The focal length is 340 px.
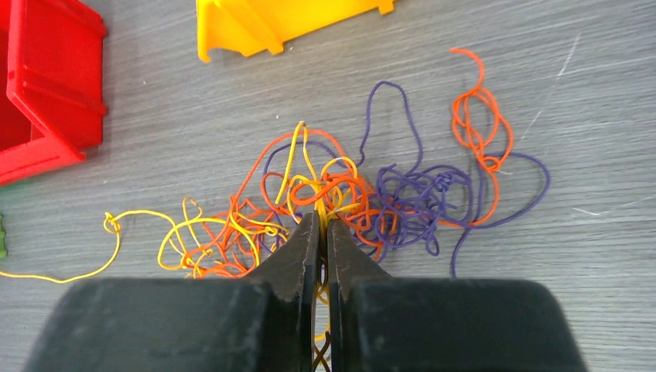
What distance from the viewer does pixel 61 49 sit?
297mm

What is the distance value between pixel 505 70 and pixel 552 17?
0.141ft

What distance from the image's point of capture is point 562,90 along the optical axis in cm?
20.1

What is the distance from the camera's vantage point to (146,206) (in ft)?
0.96

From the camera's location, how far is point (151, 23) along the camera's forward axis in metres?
0.33

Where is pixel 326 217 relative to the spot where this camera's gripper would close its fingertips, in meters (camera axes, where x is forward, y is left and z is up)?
(-0.014, -0.002, 0.005)

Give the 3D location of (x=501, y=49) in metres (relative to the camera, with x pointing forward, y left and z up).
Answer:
(0.216, -0.112, 0.090)

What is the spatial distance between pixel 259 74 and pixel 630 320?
288 mm

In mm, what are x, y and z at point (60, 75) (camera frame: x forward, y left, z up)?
(291, 237, 98)

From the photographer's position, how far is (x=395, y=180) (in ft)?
0.74

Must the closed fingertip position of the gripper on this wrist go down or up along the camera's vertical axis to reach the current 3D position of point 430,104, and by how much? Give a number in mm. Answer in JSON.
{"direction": "up", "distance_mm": 73}

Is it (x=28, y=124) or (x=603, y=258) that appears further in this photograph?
(x=28, y=124)

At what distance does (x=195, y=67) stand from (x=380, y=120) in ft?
0.59

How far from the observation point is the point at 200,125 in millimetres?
287

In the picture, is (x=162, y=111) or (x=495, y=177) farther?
(x=162, y=111)

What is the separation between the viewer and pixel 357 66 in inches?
9.75

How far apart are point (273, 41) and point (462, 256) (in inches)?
8.06

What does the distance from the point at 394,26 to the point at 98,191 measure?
0.990 ft

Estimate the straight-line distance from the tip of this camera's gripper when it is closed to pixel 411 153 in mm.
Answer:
103

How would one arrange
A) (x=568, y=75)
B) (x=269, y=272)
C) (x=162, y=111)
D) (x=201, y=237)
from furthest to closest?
(x=162, y=111) > (x=201, y=237) > (x=568, y=75) > (x=269, y=272)

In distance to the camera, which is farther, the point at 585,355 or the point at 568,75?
the point at 568,75

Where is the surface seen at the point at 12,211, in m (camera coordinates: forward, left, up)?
(0.351, 0.336, -0.025)

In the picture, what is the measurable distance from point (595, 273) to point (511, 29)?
156 millimetres

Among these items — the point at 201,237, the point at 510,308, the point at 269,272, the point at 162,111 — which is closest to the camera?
the point at 510,308

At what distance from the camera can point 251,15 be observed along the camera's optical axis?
226mm

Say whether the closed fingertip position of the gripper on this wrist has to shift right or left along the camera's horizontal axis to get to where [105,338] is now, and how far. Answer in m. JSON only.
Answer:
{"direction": "left", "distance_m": 0.018}

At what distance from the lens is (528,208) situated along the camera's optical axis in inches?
7.63
